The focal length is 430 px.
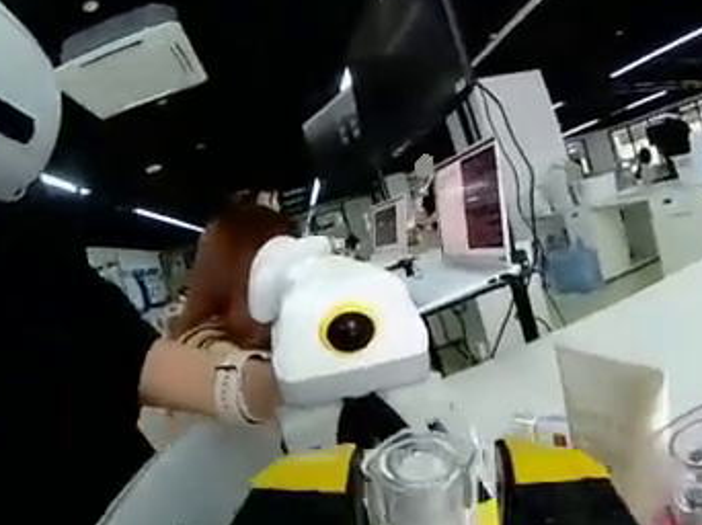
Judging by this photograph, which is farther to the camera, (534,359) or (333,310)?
(534,359)

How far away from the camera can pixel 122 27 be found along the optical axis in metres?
2.117

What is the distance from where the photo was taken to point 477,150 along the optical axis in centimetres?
78.3

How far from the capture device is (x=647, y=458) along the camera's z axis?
0.360 feet

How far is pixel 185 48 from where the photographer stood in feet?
7.909

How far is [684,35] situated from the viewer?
3317 mm

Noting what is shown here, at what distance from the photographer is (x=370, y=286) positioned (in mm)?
195

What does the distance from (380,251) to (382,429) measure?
167.0 centimetres

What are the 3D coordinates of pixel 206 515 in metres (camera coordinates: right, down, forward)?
(-0.106, 0.169, 0.247)

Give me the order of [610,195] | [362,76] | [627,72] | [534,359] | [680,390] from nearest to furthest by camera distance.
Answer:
[680,390] < [534,359] < [362,76] < [610,195] < [627,72]

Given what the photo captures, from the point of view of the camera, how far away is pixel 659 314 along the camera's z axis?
57.4 centimetres

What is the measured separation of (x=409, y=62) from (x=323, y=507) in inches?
30.71

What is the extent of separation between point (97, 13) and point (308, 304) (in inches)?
114.37

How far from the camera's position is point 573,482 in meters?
0.081

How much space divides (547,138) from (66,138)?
5003mm

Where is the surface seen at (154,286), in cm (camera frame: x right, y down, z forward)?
(-263.7, 32.0, 536.5)

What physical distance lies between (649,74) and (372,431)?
6052mm

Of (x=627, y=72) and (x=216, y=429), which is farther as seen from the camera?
(x=627, y=72)

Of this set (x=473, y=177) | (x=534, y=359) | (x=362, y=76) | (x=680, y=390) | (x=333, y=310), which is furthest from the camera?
(x=362, y=76)

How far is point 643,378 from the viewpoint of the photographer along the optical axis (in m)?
0.111

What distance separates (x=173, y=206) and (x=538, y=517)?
6008 millimetres

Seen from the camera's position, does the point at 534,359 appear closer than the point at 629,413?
No

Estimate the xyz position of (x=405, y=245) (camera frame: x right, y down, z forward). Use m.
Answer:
(0.210, -0.068, 1.665)
